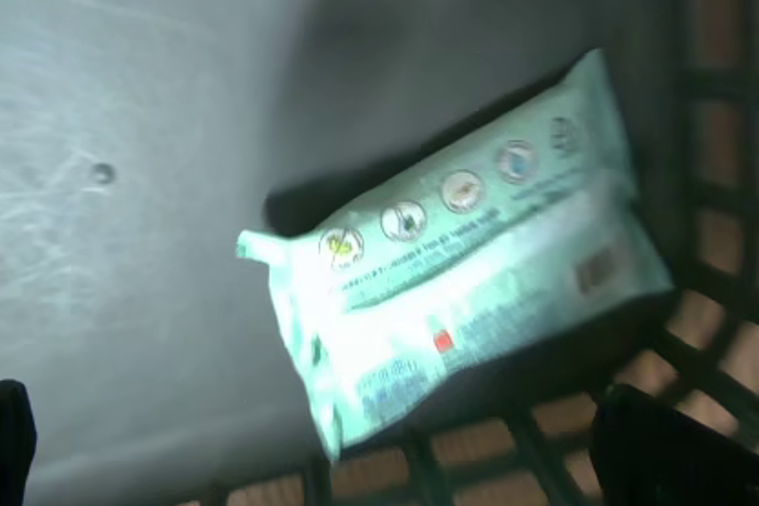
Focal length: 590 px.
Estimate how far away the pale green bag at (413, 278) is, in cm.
19.1
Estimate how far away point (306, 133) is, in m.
0.185
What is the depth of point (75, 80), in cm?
17.4
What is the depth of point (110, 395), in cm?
20.6
